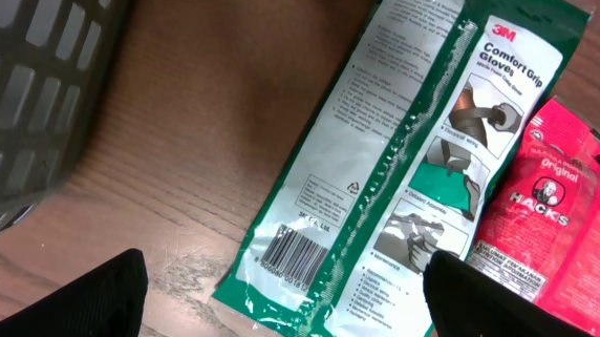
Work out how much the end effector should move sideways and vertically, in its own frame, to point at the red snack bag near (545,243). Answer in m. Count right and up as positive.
[0.166, -0.074]
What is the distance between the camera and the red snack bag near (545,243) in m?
0.212
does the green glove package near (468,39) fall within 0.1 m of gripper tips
no
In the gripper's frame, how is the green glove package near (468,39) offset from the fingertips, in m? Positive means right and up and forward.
[0.126, 0.038, 0.168]
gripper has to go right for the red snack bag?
yes
